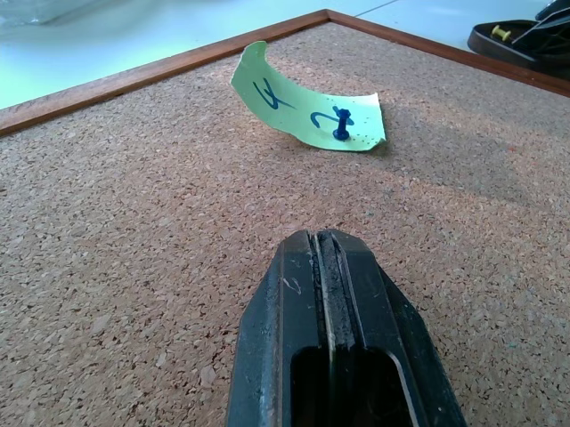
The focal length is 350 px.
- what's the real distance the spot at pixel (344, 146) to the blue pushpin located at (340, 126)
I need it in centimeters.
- roughly 1.1 centimeters
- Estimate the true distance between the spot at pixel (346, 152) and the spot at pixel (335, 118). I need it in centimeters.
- roughly 2.6 centimeters
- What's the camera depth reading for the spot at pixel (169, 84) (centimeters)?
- roughly 18.8 centimeters
